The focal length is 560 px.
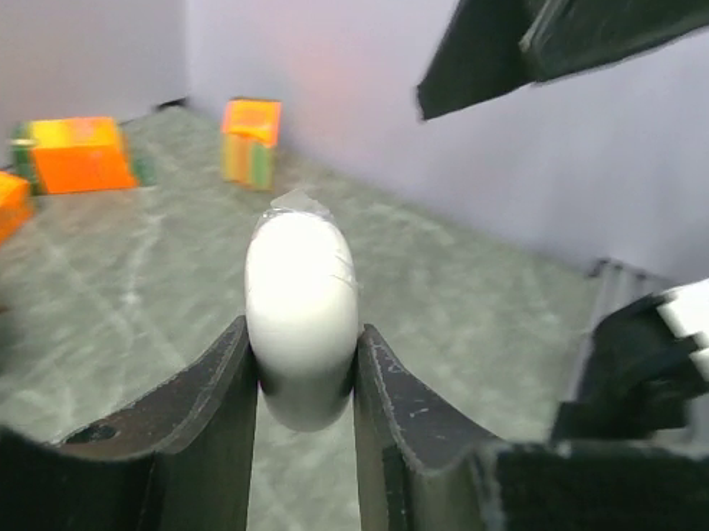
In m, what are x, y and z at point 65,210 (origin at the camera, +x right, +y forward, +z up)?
(-0.355, 0.675, 0.067)

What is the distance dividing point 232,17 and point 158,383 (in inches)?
22.65

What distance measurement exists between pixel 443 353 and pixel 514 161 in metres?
0.300

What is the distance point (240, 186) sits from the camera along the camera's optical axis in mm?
771

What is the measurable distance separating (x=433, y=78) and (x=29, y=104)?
68.0 centimetres

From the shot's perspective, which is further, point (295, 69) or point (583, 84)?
point (295, 69)

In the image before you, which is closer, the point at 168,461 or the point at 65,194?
the point at 168,461

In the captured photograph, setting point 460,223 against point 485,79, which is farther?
point 460,223

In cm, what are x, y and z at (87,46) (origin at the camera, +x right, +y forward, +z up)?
(-37.0, 76.0, 30.2)

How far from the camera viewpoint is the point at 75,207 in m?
0.683

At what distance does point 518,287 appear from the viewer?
2.278 feet

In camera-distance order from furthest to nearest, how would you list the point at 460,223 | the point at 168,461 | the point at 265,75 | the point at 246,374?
the point at 265,75
the point at 460,223
the point at 246,374
the point at 168,461

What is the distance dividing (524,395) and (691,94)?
1.223 ft

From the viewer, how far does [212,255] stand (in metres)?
0.655

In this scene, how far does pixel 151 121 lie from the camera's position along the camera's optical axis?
868 mm

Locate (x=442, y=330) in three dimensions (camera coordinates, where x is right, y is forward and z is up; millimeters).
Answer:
(96, 621, -71)

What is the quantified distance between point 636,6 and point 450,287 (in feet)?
1.712

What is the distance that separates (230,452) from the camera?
0.097 meters

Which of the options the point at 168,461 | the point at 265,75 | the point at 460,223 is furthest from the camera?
the point at 265,75

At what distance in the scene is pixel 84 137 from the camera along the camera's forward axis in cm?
68.5

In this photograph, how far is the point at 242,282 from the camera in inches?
24.73

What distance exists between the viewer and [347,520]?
1.457 ft

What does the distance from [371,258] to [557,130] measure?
0.914ft
